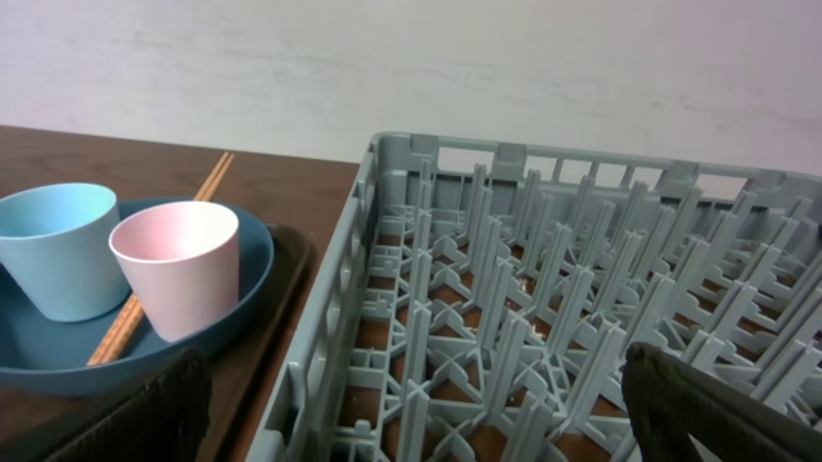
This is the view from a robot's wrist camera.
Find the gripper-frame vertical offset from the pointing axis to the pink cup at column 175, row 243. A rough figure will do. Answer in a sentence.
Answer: The up/down offset of the pink cup at column 175, row 243 from the tool axis, in gripper coordinates, is 0.06m down.
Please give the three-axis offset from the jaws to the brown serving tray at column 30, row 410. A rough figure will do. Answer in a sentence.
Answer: I can touch the brown serving tray with my fingertips by moving 0.23m left, 0.13m down and 0.11m forward.
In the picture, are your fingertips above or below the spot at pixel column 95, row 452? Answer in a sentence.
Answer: In the picture, the fingertips are above the spot at pixel column 95, row 452.
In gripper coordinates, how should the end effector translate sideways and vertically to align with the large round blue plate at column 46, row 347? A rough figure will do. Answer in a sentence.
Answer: The in-plane displacement from the gripper axis to the large round blue plate at column 46, row 347 amounts to 0.25m left and 0.12m down.
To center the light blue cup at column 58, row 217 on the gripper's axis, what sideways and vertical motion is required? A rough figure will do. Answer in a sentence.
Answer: The alignment correction needed for the light blue cup at column 58, row 217 in the tool frame is 0.26m left and 0.05m down.
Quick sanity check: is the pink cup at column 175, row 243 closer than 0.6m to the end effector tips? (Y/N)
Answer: Y.
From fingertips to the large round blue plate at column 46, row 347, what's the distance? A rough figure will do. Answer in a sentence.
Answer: The Euclidean distance from the gripper fingertips to the large round blue plate is 0.32m.
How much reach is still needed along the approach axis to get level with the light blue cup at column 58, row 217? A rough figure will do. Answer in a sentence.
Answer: Depth-wise, along the approach, the light blue cup at column 58, row 217 lies in front of the fingers by 0.21m.
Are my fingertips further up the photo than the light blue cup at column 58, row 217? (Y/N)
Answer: N.
